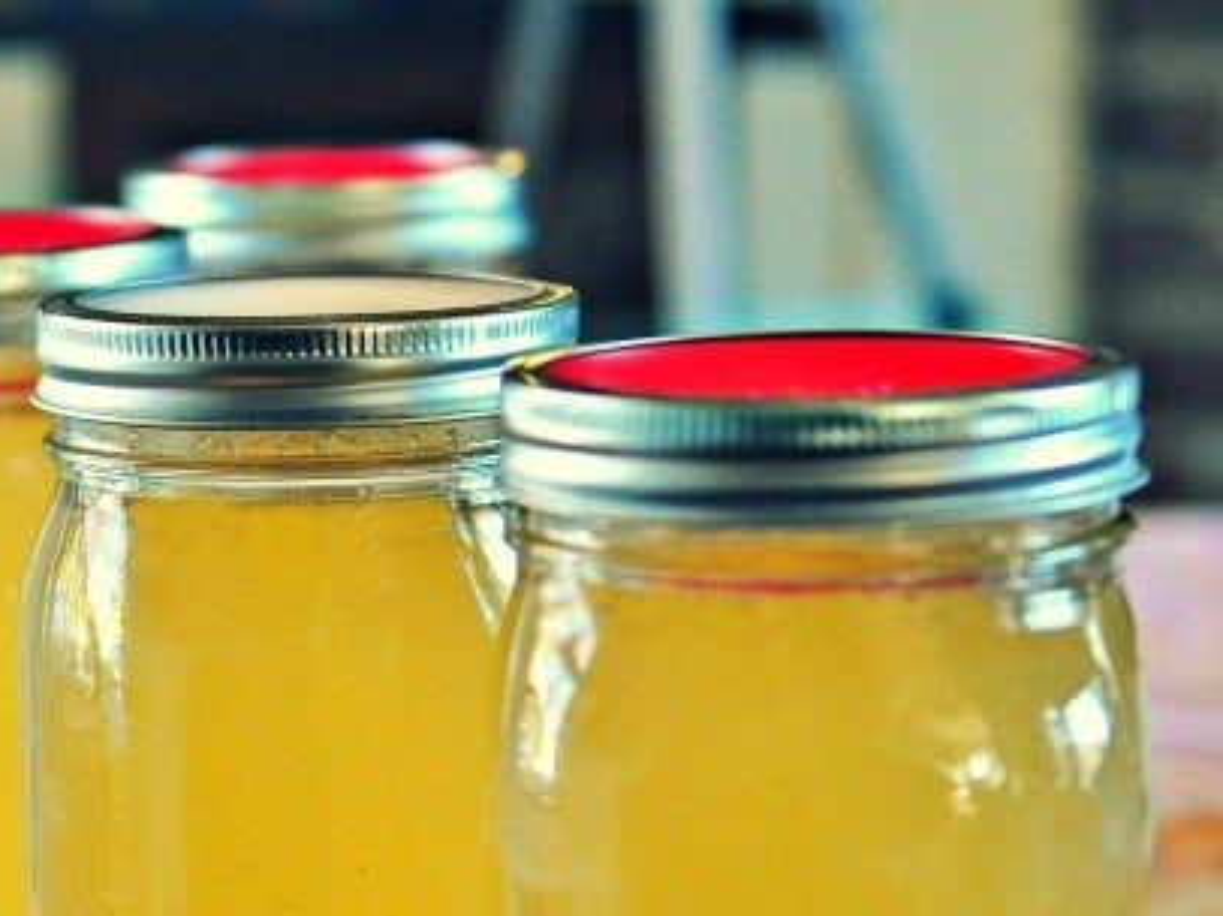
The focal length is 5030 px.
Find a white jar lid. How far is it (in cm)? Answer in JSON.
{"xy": [296, 345], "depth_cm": 82.9}
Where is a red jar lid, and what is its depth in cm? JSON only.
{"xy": [823, 429], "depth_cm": 73.2}
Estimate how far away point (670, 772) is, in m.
0.755
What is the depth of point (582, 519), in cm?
75.7
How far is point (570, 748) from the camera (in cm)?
76.8
